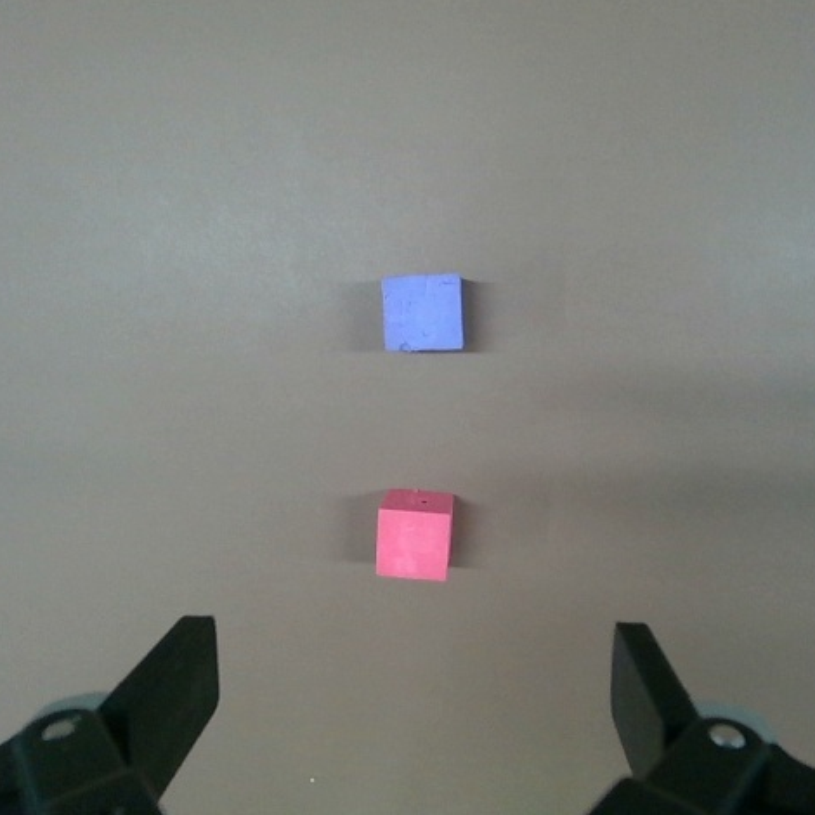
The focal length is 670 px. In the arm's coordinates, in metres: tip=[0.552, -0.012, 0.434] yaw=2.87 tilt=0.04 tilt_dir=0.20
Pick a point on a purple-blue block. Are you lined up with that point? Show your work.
Purple-blue block: at (423, 312)
Spot straight below the gripper: (463, 424)
Error right in the picture: about -0.028 m
Error up in the picture: about 0.096 m
Picture right, in the arm's axes = (cos(yaw), sin(yaw)) = (cos(2.87), sin(2.87)) = (-0.963, 0.268)
Picture up, in the arm's axes = (-sin(yaw), cos(yaw)) = (-0.268, -0.963)
Move = error right * picture right + error up * picture up = -0.028 * (-0.963, 0.268) + 0.096 * (-0.268, -0.963) = (0.001, -0.100) m
Target = tip + move = (0.552, -0.012) + (0.001, -0.100) = (0.553, -0.112) m
Distance to move = sqrt(0.001^2 + (-0.100)^2) = 0.100 m
Lined up (within 0.02 m)? 0.100 >= 0.02, so no
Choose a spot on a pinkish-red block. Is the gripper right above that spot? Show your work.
Pinkish-red block: at (415, 519)
Spot straight below the gripper: (463, 424)
Error right in the picture: about -0.040 m
Error up in the picture: about -0.071 m
Picture right, in the arm's axes = (cos(yaw), sin(yaw)) = (cos(2.87), sin(2.87)) = (-0.963, 0.268)
Picture up, in the arm's axes = (-sin(yaw), cos(yaw)) = (-0.268, -0.963)
Move = error right * picture right + error up * picture up = -0.040 * (-0.963, 0.268) + (-0.071) * (-0.268, -0.963) = (0.058, 0.058) m
Target = tip + move = (0.552, -0.012) + (0.058, 0.058) = (0.610, 0.046) m
Distance to move = sqrt(0.058^2 + 0.058^2) = 0.082 m
Lined up (within 0.02 m)? 0.082 >= 0.02, so no
